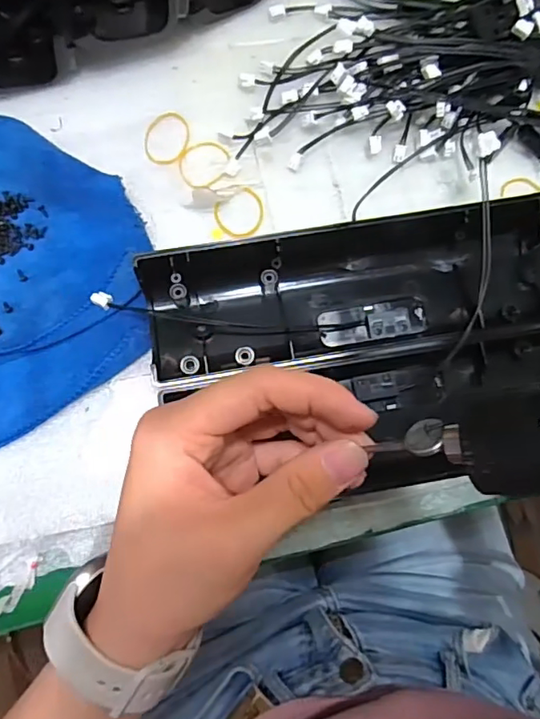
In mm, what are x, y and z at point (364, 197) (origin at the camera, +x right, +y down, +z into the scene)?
(56, -97, 323)

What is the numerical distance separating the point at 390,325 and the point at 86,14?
0.249 m

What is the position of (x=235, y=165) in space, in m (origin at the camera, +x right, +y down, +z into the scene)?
(-0.021, -0.115, 0.318)

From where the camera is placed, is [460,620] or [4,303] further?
[460,620]

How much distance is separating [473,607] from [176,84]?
0.462m

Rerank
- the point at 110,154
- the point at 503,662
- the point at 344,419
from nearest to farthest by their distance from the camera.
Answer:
the point at 344,419 → the point at 110,154 → the point at 503,662

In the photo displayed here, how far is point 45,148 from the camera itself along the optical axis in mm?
300

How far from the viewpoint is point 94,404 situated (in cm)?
29.8

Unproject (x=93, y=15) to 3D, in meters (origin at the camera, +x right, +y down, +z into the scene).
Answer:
(-0.102, -0.199, 0.312)

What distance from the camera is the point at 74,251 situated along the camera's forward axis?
305 mm

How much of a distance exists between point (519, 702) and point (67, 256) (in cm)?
44.0

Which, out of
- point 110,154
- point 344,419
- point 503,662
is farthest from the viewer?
point 503,662

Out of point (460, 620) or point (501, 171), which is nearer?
point (501, 171)

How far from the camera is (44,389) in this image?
292 millimetres

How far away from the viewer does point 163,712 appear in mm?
438

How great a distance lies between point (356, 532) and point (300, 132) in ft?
0.778

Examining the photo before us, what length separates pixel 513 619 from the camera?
467 millimetres

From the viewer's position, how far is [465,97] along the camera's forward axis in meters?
0.325

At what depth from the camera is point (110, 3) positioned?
1.028ft

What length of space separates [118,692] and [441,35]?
1.227ft

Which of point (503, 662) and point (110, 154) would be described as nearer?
point (110, 154)

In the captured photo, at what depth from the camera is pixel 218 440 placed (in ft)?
0.646

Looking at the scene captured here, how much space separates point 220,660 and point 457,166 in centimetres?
40.2
